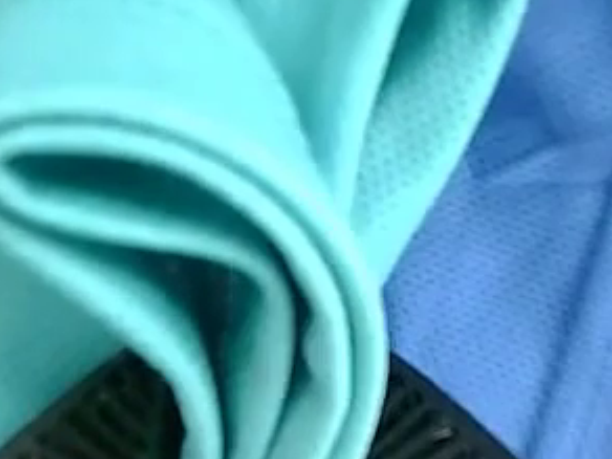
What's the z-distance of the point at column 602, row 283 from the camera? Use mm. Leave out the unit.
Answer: 154
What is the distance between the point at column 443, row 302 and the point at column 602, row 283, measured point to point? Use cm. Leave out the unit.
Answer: 2.8
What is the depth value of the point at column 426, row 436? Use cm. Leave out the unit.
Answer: 10.3
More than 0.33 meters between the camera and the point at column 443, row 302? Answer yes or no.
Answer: no
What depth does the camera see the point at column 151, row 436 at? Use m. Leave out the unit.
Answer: 0.105
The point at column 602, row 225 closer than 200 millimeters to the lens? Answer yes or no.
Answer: yes
